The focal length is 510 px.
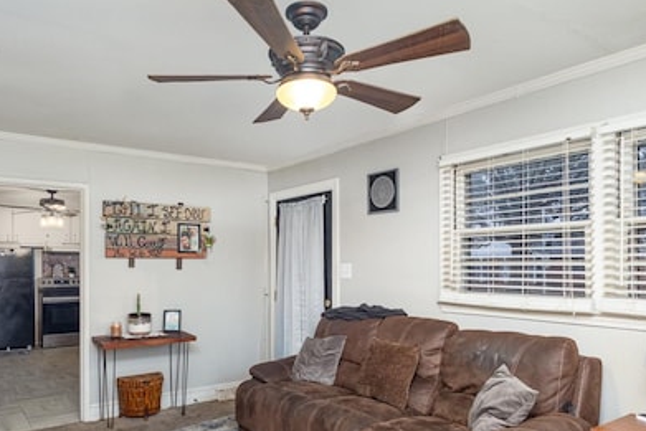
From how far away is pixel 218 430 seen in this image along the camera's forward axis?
4095 mm

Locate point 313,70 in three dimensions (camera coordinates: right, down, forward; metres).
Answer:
(-0.05, -0.55, 2.04)

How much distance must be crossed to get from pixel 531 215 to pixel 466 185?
540 millimetres

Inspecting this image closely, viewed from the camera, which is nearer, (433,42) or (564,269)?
(433,42)

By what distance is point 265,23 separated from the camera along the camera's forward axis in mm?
1652

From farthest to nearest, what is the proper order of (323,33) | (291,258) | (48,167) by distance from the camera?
1. (291,258)
2. (48,167)
3. (323,33)

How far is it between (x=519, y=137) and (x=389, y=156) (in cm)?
111

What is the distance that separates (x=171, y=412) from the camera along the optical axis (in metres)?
4.62

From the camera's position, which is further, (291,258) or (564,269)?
(291,258)

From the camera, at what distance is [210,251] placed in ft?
17.3

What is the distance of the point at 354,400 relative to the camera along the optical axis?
3307 millimetres

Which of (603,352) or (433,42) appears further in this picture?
(603,352)

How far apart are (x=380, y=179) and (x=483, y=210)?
3.09 feet

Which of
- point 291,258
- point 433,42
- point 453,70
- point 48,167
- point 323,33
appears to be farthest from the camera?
point 291,258

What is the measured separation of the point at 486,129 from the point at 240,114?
5.62 feet

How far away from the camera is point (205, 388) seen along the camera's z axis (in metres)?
5.08

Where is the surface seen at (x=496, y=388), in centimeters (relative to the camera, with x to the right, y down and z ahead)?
(91, 92, 272)

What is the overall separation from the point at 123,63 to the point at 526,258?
2682 mm

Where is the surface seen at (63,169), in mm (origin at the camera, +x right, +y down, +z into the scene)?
(-2288, -401, 4414)

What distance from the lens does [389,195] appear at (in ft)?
13.9

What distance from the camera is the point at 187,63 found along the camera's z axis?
2.85 metres

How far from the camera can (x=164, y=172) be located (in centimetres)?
502

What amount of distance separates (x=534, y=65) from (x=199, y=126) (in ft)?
7.82
